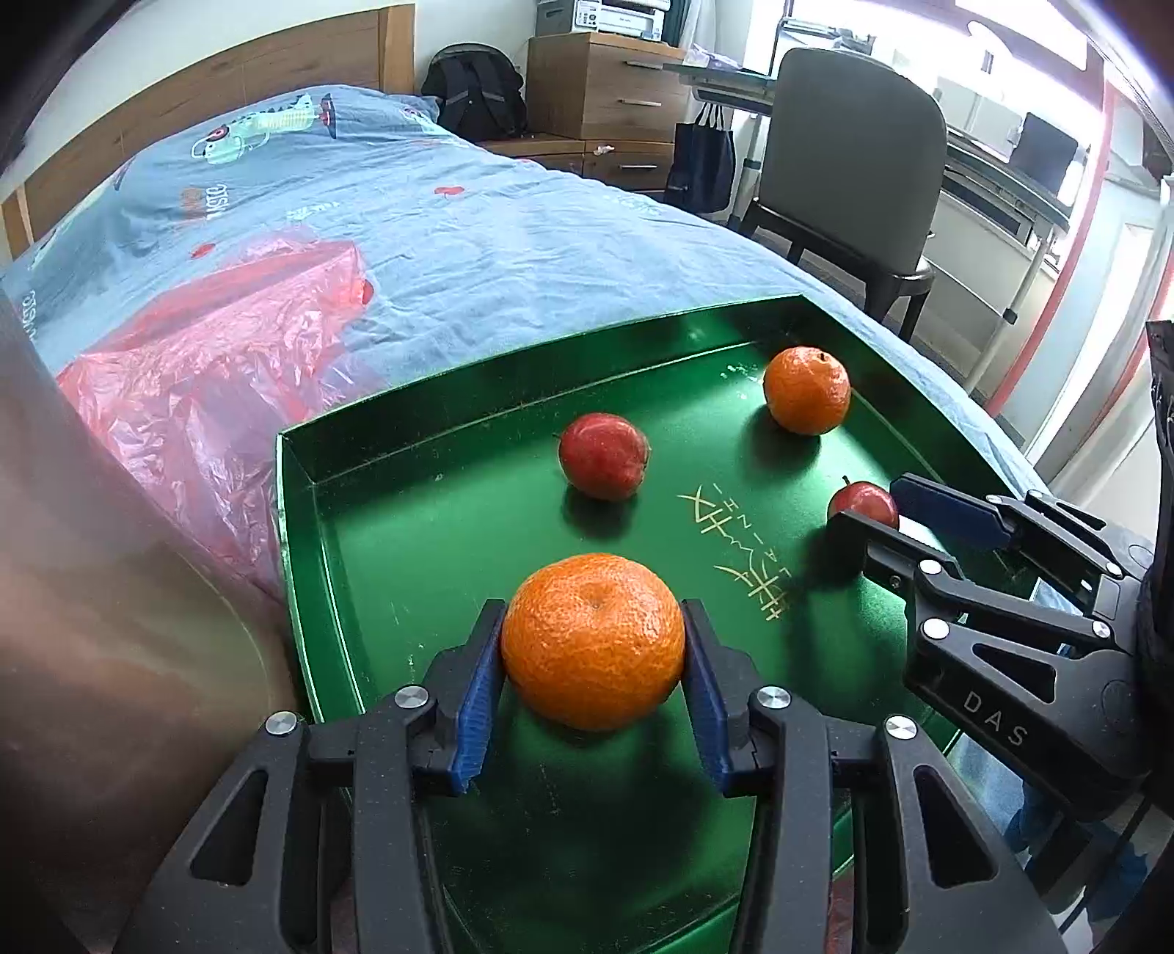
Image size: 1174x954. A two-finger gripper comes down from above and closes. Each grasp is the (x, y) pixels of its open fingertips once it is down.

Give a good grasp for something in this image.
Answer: [[741, 387], [849, 418]]

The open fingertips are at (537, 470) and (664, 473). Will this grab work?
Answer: Yes

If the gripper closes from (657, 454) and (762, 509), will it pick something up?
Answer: No

